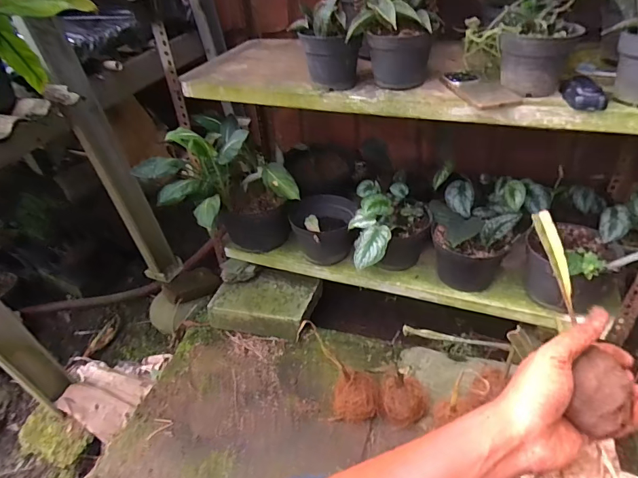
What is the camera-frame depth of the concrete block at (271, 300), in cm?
116.7
